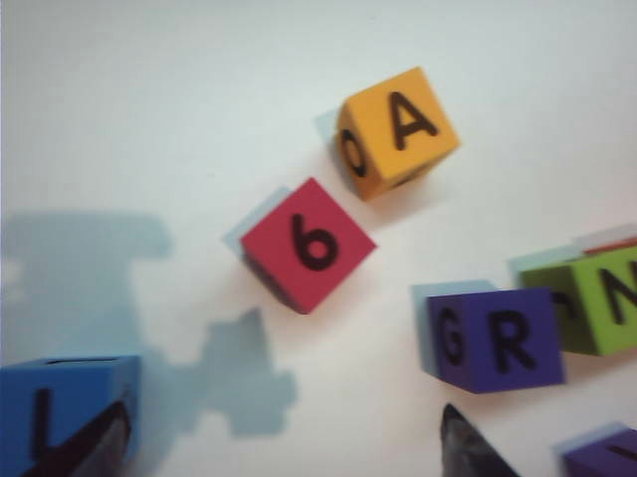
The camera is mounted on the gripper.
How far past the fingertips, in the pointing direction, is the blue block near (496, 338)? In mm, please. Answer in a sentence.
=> That'd be 115 mm.
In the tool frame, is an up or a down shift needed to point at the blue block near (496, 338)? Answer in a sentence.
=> Move the gripper down.
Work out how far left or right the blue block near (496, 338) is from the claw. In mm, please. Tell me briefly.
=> Probably 95 mm right.
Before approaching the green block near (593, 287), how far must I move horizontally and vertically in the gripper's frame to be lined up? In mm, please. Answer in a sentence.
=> It's 152 mm right and 63 mm down.
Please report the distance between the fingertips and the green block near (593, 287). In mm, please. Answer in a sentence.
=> It's 216 mm.
